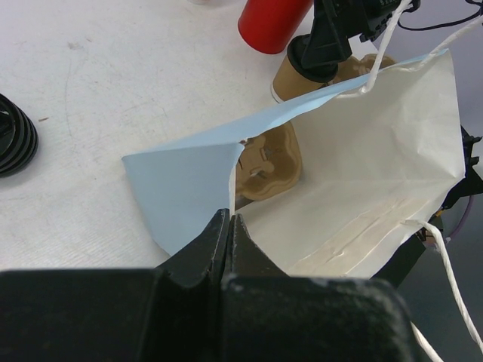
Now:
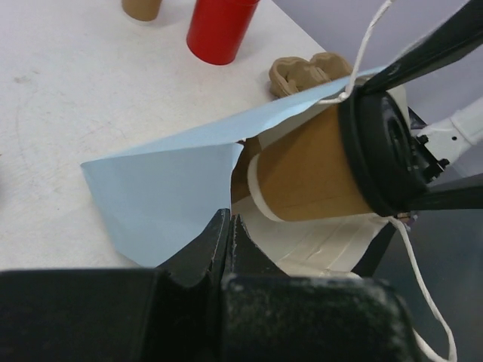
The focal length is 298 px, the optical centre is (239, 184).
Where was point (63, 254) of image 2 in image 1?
[94, 223]
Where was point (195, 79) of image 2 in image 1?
[242, 66]
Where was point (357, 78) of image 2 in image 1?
moved
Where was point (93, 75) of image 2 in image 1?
[143, 50]
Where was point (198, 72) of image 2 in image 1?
[246, 58]
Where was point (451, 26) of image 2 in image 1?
moved
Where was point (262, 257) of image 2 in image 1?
on the gripper
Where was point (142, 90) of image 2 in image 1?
[188, 70]
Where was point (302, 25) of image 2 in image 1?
hidden
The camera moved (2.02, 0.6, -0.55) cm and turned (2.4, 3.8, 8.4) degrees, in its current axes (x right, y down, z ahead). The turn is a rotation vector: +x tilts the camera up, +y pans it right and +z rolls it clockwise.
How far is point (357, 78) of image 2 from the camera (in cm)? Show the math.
Same point in image 1: it moved, so can't triangulate
Estimated depth ≈ 17.9 cm
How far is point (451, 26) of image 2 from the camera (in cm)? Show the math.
Same point in image 1: it moved, so can't triangulate
Estimated depth ≈ 14.0 cm
